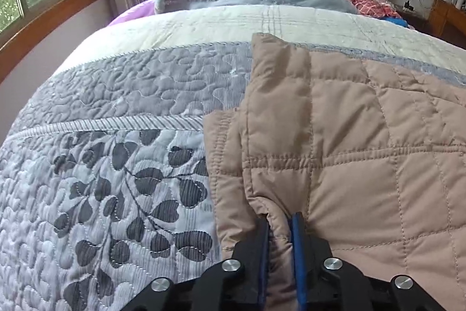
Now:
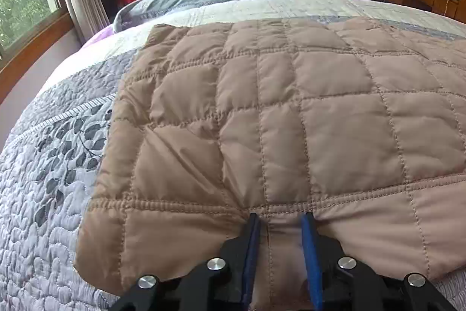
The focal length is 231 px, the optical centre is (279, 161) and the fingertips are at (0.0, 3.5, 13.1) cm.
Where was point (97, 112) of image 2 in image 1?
[153, 142]
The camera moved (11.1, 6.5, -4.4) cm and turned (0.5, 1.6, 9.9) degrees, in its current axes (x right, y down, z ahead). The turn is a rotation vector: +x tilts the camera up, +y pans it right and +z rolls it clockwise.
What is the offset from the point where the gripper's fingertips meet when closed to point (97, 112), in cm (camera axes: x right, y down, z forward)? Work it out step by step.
In image 1: (153, 142)
Lens distortion: too large to triangulate
Depth by eye ≈ 21.2 cm
Right of the camera ≈ -22.1 cm
Down from the camera ≈ -6.0 cm
Offset = (right, down, depth) - fingertips = (-22.1, -6.0, 21.2) - (0.0, 3.5, 13.1) = (-22.1, -9.5, 8.1) cm
Would the fingertips close on that exact spot? no
